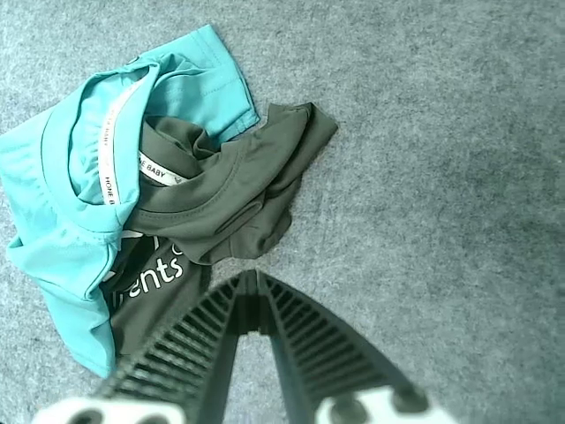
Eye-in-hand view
- 3D dist pixel (386, 136) to pixel (347, 202) (m): 0.054
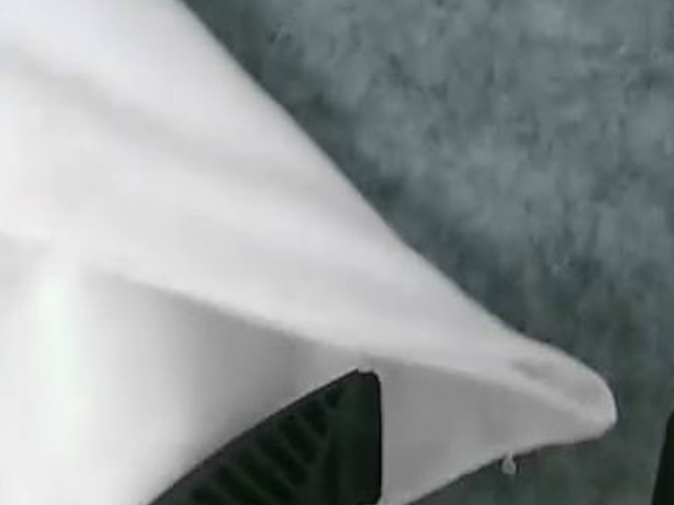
- 3D dist pixel (538, 97) to pixel (547, 56) (m): 0.006
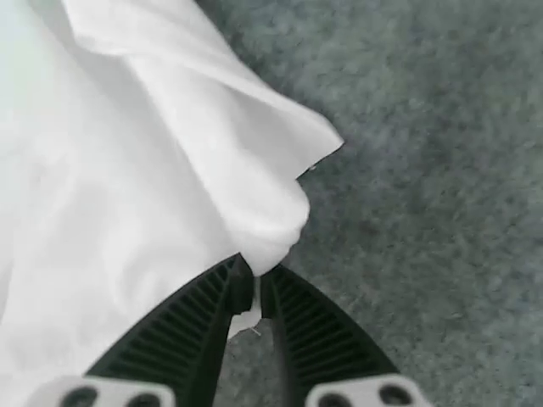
- 3D dist pixel (20, 123) to pixel (394, 321) (m): 0.183
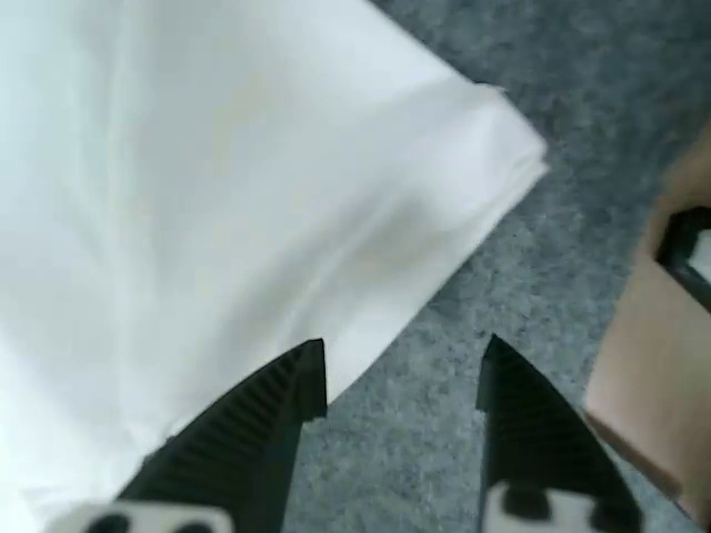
- 3D dist pixel (643, 187) to pixel (557, 455) (m): 0.072
